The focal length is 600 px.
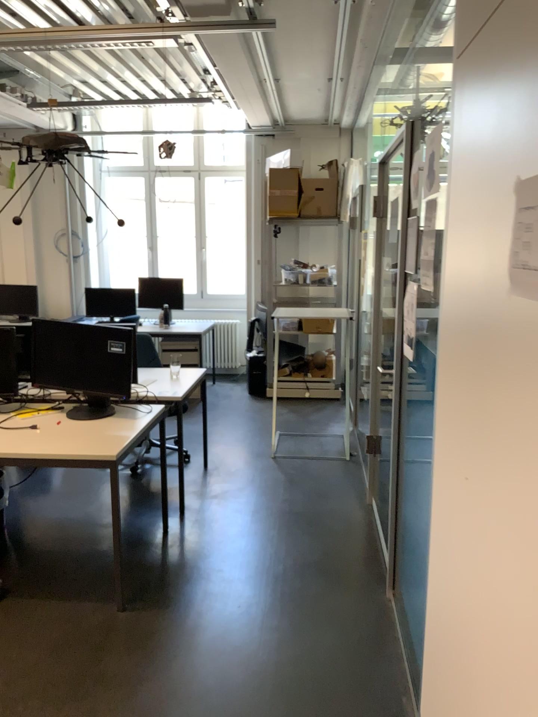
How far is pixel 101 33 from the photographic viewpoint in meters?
3.44

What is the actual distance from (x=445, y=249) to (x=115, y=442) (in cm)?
165

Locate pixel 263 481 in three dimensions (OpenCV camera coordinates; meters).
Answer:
(-0.03, 0.89, 4.09)

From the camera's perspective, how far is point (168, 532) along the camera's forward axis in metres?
3.32

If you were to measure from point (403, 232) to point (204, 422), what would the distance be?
2310 mm

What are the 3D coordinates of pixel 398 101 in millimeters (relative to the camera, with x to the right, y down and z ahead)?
(999, -1919, 4605)

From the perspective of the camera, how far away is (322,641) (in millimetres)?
2434

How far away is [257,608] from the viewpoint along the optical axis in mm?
2666

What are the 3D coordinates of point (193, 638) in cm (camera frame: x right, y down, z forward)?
(-31, 118, 246)

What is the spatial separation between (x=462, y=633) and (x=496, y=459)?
52cm

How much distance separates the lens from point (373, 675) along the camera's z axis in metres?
2.23

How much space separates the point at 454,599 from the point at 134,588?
1.74m

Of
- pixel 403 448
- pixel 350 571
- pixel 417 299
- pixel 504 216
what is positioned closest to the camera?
pixel 504 216

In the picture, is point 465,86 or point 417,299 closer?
point 465,86

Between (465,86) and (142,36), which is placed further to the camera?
(142,36)

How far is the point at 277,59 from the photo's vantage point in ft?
13.2

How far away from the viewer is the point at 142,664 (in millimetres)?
2309

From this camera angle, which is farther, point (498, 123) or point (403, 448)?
point (403, 448)

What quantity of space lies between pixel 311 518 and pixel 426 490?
4.90ft

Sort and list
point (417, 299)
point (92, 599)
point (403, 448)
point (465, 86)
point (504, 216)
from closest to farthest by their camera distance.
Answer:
point (504, 216) < point (465, 86) < point (417, 299) < point (403, 448) < point (92, 599)

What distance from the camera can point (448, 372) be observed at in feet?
5.31

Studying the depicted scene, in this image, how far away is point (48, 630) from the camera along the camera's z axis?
2.50 meters

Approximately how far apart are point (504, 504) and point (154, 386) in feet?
9.36
